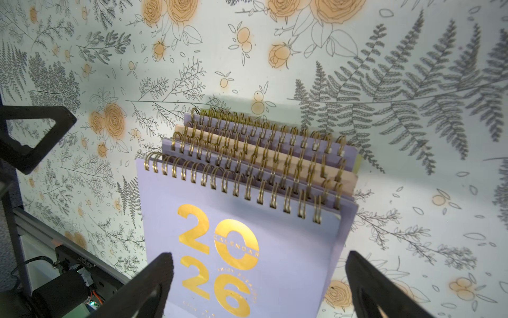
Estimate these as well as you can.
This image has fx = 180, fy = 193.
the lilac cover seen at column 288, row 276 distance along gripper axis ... 0.3 in
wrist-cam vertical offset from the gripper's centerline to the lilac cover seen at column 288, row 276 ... down: 0.9 in
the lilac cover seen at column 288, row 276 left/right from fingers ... right: 0.8 in
